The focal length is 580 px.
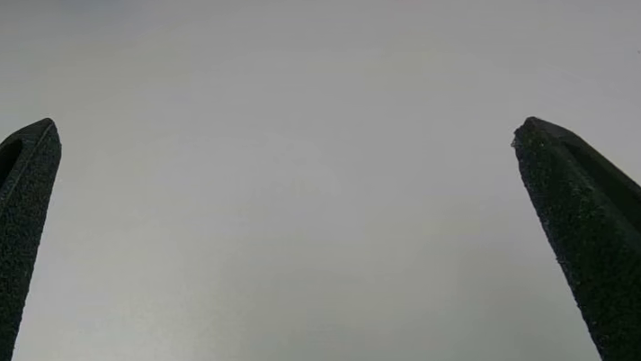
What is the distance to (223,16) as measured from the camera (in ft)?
1.406

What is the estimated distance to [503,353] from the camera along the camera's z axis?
0.755 feet

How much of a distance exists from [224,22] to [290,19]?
50mm

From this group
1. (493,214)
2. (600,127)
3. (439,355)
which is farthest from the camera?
(600,127)

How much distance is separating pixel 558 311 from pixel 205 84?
0.776 feet

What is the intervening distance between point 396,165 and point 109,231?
0.149 m

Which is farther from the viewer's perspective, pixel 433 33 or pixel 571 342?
pixel 433 33

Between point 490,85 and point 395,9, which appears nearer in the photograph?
point 490,85

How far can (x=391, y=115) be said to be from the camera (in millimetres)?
333

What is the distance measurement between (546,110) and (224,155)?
0.175 meters

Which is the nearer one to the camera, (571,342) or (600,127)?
(571,342)

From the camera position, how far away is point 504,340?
0.234 m

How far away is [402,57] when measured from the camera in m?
0.374

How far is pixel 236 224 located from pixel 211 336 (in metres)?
0.060

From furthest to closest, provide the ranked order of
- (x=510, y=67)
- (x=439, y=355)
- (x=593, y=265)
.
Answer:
(x=510, y=67)
(x=439, y=355)
(x=593, y=265)

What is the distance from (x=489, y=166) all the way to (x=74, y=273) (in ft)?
0.685

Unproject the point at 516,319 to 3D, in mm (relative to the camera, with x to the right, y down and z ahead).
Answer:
(75, 53, 240)

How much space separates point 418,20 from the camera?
15.88 inches

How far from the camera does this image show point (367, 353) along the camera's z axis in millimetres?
231

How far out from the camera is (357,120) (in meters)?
0.330

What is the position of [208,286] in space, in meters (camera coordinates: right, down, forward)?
(-0.050, 0.047, 0.256)

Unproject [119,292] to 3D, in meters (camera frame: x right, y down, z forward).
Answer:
(-0.091, 0.050, 0.255)

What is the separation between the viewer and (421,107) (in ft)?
1.100
